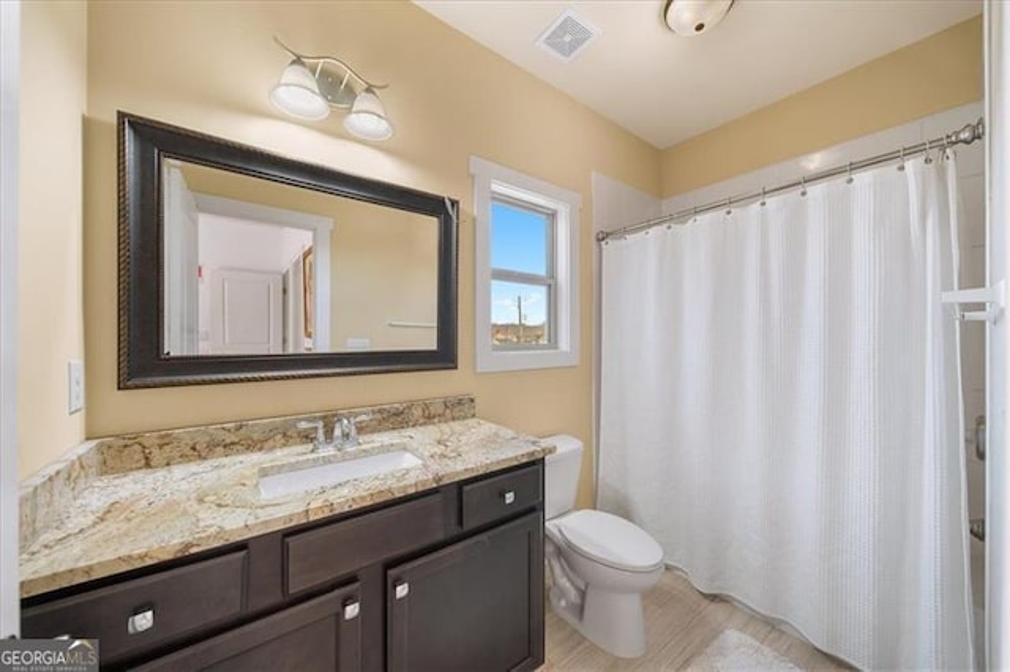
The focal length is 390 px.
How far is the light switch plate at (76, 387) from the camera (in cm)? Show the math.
Edge pixels: (76, 360), (76, 413)
Actual span ~ 13.6 cm
Span in pixels = 413 - 360 = 53 px
Distance = focal length * actual span / span in pixels = 390 * 13.6 / 53 = 100.1 cm
